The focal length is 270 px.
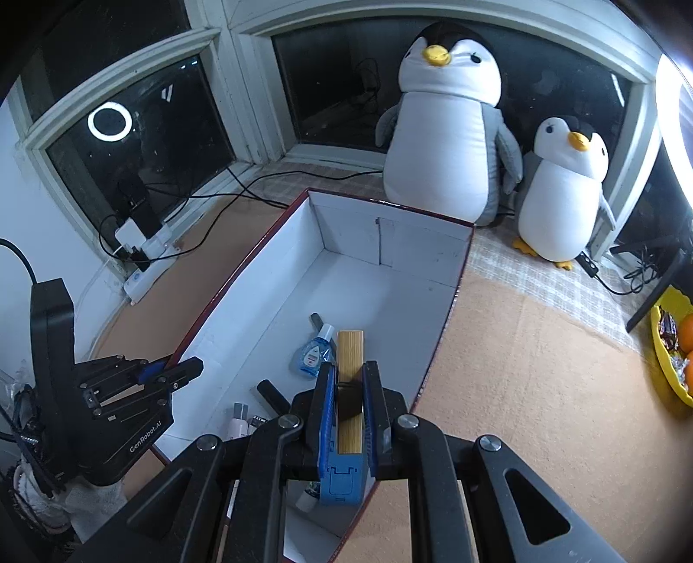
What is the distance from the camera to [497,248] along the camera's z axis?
34.2 centimetres

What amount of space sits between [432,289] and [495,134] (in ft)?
0.717

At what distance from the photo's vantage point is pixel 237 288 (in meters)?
0.240

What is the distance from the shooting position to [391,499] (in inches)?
7.63

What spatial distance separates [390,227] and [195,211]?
43.2 cm

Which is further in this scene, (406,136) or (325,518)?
(406,136)

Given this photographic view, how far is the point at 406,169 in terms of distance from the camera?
0.325 metres

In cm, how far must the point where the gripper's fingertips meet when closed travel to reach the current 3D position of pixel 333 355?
14.8

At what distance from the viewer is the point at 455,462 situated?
0.063 metres

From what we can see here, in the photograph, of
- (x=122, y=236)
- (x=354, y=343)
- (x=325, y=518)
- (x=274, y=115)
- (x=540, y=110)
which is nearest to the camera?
(x=354, y=343)

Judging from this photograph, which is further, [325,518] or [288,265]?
[288,265]

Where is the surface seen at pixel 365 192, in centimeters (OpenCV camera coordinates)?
(3.1, -19.0, 44.4)

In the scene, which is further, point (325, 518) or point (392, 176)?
point (392, 176)

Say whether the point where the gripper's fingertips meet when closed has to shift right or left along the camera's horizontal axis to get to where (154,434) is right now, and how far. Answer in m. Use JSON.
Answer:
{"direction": "left", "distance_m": 0.125}

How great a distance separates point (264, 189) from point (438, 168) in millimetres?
356

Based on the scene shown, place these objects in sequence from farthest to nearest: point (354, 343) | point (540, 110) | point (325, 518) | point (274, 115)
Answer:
point (274, 115)
point (540, 110)
point (325, 518)
point (354, 343)

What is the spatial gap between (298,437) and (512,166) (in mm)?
367

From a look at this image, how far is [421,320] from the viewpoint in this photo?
292 mm

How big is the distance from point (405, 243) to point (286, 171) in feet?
1.240

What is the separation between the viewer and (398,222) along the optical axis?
0.271 meters

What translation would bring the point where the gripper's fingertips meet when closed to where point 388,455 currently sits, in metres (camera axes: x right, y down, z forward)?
(0.010, 0.008, -0.063)

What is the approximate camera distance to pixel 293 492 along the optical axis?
205 mm

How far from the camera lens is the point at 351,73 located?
357mm

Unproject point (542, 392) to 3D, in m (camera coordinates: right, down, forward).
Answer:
(0.214, 0.101, 0.223)

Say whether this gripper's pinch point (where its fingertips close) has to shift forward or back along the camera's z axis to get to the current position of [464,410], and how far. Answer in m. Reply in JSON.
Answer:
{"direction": "forward", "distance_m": 0.103}

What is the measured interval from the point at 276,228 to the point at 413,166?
0.197 meters

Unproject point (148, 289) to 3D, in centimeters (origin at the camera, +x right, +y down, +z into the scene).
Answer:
(-35.7, -2.0, 38.3)
